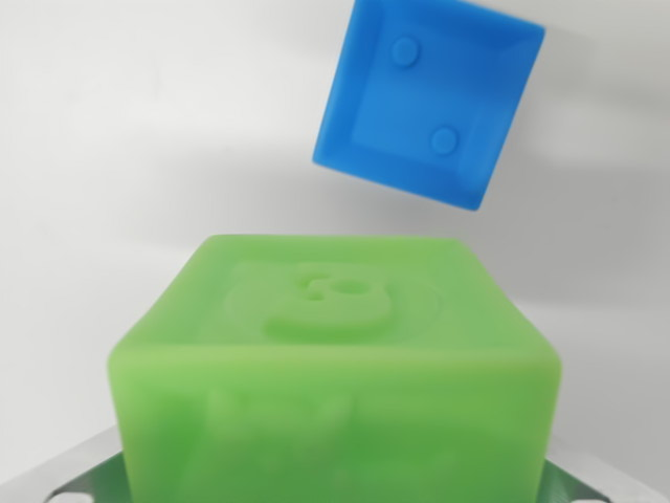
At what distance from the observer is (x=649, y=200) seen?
211mm

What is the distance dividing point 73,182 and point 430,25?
0.487 feet

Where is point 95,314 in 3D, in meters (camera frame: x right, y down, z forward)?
(-0.104, 0.026, 0.225)

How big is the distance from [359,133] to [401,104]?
1.5 cm

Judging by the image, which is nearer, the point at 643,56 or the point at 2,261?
the point at 643,56

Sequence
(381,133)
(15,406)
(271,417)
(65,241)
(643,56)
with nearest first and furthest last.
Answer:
1. (271,417)
2. (381,133)
3. (643,56)
4. (65,241)
5. (15,406)

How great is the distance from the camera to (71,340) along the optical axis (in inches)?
8.99

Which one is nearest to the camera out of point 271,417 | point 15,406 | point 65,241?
point 271,417

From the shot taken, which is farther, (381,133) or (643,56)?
(643,56)

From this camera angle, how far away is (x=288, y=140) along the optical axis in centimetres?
20.4

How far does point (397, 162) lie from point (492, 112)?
3.0 cm

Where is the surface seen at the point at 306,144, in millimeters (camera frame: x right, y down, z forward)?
(-14, -42, 205)

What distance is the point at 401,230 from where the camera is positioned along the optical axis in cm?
21.4

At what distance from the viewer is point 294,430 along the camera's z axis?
73 millimetres

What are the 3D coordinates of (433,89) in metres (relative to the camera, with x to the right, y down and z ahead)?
(0.026, -0.047, 0.152)

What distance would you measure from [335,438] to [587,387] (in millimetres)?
196

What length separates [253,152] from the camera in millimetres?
206

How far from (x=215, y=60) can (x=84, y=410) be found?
6.38 inches

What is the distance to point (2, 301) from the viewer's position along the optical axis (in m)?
0.224

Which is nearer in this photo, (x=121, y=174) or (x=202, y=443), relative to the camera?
(x=202, y=443)

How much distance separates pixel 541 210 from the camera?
21.2 centimetres

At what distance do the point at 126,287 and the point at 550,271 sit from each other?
0.176 m

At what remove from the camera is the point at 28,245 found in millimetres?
217
